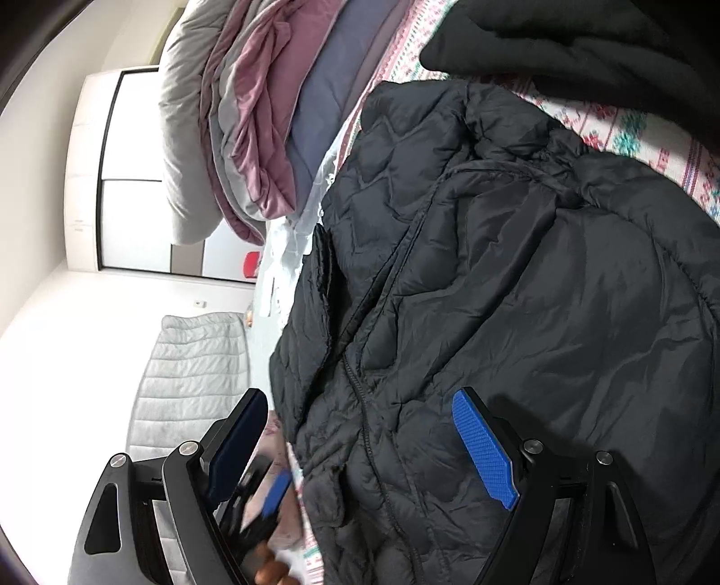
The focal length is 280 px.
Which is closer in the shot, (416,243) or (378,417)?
(416,243)

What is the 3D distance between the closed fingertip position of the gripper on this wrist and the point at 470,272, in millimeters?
86

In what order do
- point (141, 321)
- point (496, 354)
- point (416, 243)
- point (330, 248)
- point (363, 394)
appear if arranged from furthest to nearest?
point (141, 321), point (330, 248), point (363, 394), point (416, 243), point (496, 354)

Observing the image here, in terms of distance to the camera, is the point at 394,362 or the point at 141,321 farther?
the point at 141,321

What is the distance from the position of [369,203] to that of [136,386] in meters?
1.618

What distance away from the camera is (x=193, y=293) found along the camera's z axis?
2025mm

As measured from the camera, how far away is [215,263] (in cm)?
210.1

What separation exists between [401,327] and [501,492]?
0.149 meters

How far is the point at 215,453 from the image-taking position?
0.218ft

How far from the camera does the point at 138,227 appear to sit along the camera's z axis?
5.380ft

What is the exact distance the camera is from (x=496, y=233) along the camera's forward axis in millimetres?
125

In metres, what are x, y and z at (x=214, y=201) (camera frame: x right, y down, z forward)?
(-0.325, -0.256, 0.525)

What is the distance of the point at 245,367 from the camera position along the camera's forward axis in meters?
1.424

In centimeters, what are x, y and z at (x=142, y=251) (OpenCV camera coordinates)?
(-182.2, -53.5, 176.4)

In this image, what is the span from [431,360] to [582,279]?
103 mm

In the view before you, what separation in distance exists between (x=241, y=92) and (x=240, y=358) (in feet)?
4.523

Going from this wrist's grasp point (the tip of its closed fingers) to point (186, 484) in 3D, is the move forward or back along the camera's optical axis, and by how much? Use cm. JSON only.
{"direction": "back", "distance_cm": 7.7}

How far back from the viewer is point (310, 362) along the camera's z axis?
1.249ft

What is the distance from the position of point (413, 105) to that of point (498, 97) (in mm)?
87

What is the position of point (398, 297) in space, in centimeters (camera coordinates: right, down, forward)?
(2.9, -1.3, 20.0)

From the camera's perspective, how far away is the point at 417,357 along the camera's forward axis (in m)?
0.182

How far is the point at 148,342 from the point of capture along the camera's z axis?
1.422 metres

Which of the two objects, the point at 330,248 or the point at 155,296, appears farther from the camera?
the point at 155,296

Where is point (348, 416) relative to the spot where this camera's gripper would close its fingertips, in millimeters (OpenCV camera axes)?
(-12, 77, 165)

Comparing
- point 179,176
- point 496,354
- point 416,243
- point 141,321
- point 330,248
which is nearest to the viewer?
point 496,354

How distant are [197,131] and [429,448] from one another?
0.625 meters

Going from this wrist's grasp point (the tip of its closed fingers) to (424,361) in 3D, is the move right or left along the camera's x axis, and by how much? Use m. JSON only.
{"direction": "right", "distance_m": 0.042}
